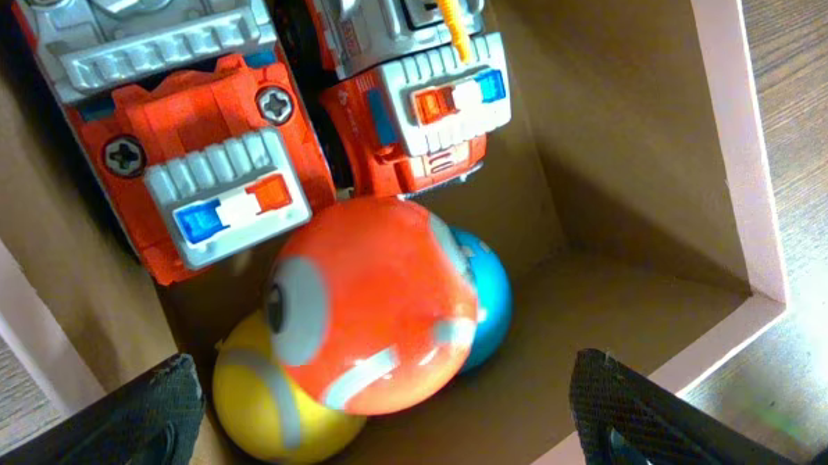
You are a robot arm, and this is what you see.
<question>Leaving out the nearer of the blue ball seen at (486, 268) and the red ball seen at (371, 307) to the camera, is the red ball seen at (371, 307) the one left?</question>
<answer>no</answer>
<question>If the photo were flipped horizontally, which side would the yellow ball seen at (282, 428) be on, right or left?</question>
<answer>right</answer>
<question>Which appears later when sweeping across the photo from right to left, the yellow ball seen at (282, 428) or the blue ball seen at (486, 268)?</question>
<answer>the yellow ball</answer>
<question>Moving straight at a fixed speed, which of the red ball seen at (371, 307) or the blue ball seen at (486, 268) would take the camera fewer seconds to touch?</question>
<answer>the red ball</answer>
